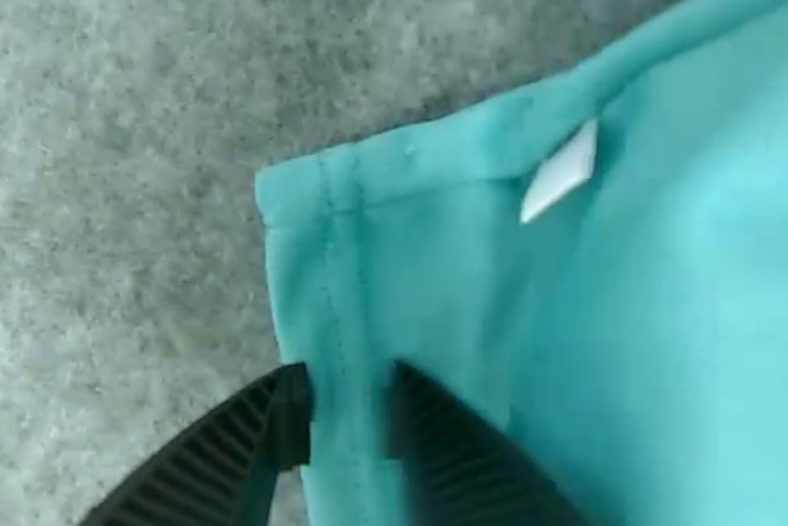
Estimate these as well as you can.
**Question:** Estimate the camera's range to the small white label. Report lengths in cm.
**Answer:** 11.5 centimetres.

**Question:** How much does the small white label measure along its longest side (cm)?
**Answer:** 1.8 centimetres.

